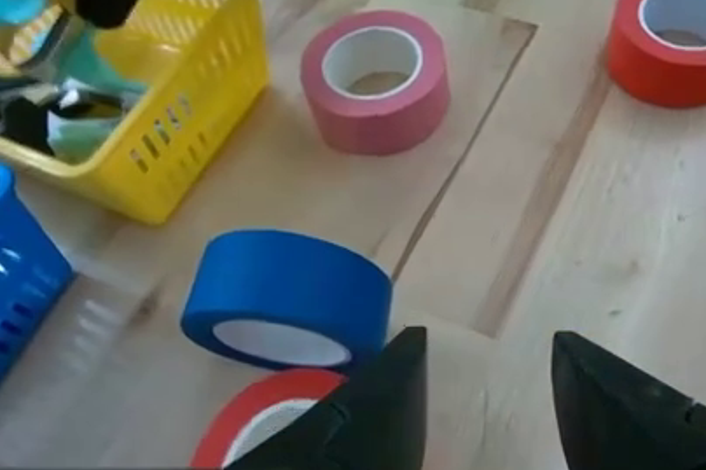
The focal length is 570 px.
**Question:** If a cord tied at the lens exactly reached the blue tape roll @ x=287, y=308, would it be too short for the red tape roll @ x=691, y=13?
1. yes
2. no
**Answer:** 1. yes

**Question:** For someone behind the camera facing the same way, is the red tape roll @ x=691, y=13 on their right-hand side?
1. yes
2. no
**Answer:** 1. yes

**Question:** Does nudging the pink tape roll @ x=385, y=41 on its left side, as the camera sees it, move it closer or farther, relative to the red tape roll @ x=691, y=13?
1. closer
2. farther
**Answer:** 1. closer

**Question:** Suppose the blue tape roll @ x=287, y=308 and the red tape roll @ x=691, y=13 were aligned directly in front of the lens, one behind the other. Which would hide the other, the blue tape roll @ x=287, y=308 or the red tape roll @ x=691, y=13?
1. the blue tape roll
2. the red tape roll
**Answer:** 1. the blue tape roll

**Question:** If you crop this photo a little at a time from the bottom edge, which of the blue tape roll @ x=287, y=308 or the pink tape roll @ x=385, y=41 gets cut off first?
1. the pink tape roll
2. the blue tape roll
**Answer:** 2. the blue tape roll

